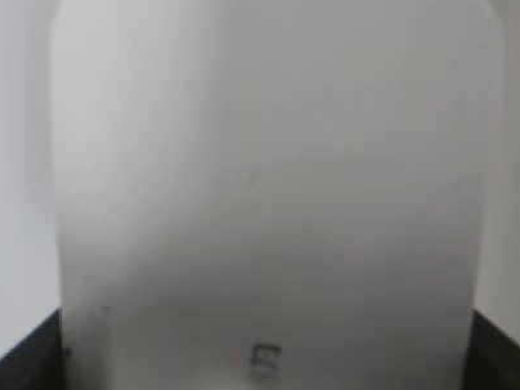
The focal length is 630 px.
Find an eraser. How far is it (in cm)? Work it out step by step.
Position in the image: (274, 200)
Opposite edges: (58, 235), (479, 235)
Size in the image = 479 - 58 = 421 px
Actual size ~ 5.8 cm
Distance from the camera = focal length * actual size / size in the image = 630 * 5.8 / 421 = 8.7 cm
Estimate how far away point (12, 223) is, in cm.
17.5
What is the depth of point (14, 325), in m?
0.184
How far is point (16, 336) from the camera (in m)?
0.185
